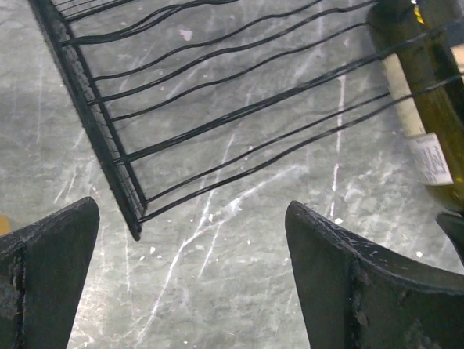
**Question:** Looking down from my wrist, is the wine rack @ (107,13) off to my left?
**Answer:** yes

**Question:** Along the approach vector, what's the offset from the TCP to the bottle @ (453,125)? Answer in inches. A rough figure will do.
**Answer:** 5

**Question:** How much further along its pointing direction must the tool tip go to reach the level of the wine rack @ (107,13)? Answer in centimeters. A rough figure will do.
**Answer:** 24

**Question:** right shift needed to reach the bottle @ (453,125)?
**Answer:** yes

